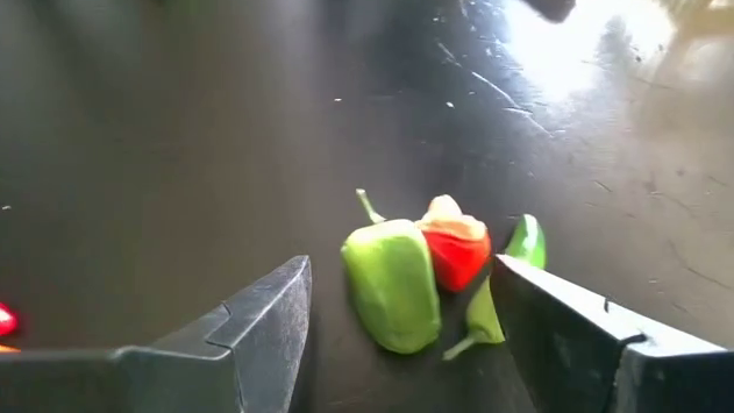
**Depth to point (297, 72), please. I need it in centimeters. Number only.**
18.5

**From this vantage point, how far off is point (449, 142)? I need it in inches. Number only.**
6.5

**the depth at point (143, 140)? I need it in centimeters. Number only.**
16.0

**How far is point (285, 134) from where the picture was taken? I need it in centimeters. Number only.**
16.5

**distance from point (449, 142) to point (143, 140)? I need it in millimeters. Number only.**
131

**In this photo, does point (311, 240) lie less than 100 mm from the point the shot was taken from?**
No.

